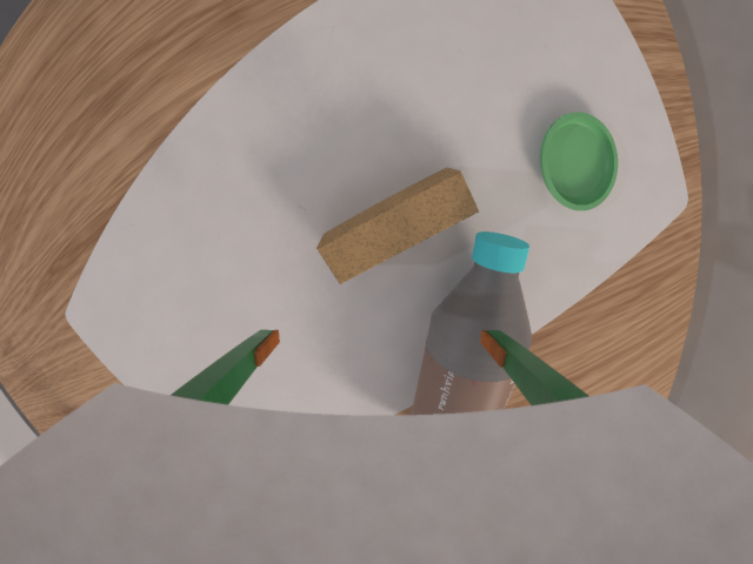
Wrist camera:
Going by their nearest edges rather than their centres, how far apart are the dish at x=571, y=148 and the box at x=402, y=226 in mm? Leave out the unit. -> 53
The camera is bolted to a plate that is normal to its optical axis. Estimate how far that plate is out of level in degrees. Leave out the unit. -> 24
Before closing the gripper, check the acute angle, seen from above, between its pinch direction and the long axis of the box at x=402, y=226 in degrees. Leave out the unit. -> 29
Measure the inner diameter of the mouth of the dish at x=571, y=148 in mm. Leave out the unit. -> 57
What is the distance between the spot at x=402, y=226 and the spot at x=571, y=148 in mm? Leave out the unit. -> 126
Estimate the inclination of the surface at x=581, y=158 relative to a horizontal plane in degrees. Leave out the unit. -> 0
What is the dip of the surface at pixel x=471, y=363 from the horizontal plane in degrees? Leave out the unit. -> 26
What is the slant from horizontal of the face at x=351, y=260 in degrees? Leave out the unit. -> 0
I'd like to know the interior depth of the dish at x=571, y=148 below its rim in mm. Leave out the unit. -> 8
